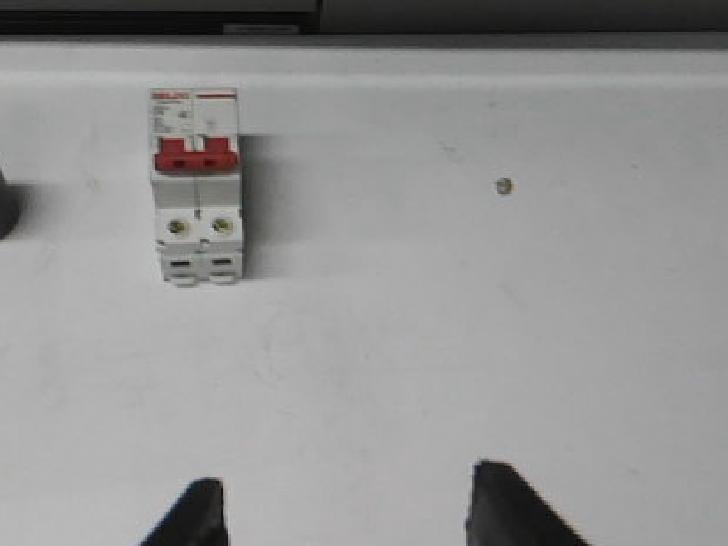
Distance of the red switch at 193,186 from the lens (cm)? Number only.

34.4

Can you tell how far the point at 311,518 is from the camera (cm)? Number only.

35.3

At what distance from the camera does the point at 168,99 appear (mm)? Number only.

351

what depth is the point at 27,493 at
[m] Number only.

0.343

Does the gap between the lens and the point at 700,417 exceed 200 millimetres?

Yes

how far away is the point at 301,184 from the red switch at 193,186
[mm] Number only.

86

